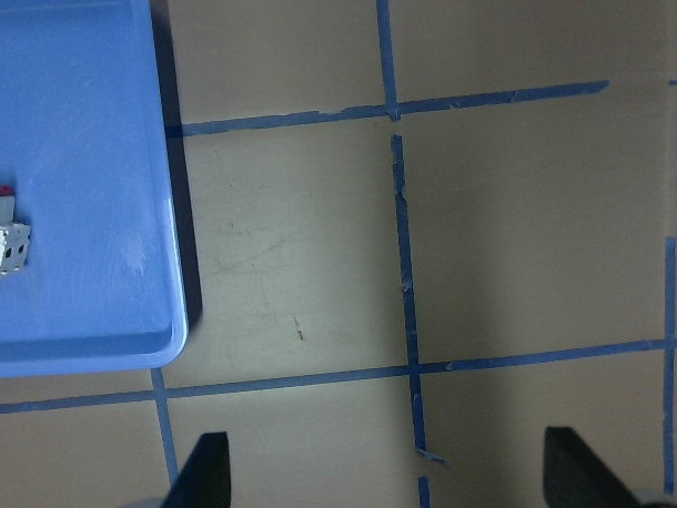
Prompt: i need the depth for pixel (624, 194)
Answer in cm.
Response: about 45.4cm

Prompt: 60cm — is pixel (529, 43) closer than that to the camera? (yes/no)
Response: yes

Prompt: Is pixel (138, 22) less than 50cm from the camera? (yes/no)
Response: yes

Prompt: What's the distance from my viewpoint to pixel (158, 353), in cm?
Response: about 44.9cm

